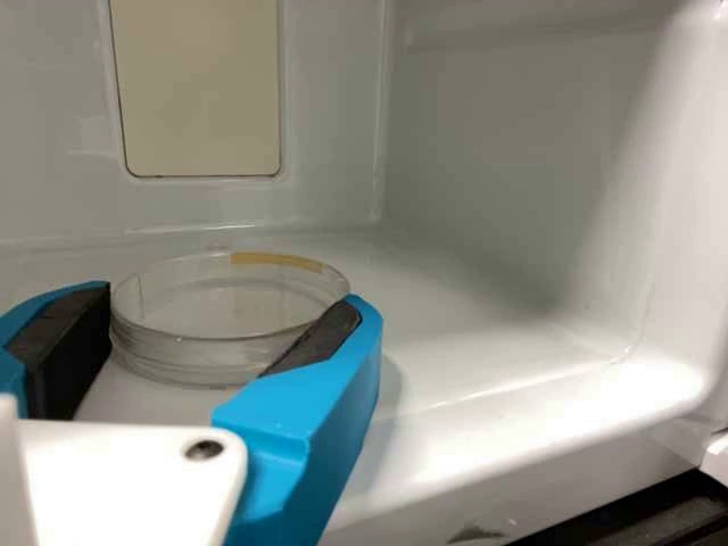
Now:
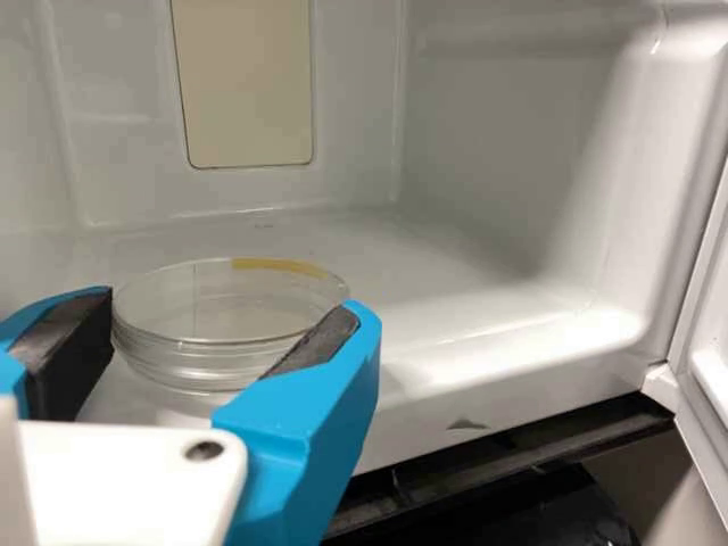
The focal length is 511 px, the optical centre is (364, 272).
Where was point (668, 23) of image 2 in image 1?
out of view
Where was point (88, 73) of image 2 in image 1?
out of view
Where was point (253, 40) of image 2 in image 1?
out of view
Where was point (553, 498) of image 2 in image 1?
out of view
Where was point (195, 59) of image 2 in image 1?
out of view
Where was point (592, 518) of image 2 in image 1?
out of view
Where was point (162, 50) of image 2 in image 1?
out of view
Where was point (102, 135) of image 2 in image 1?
out of view
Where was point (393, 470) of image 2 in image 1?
out of view
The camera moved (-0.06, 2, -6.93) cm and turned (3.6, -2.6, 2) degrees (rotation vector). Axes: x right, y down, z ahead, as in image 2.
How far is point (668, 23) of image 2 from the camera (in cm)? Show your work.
Same point in image 1: out of view, so can't triangulate
Depth by eye ≈ 21.0 cm
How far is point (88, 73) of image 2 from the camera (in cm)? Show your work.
Same point in image 1: out of view, so can't triangulate
Depth by eye ≈ 33.9 cm
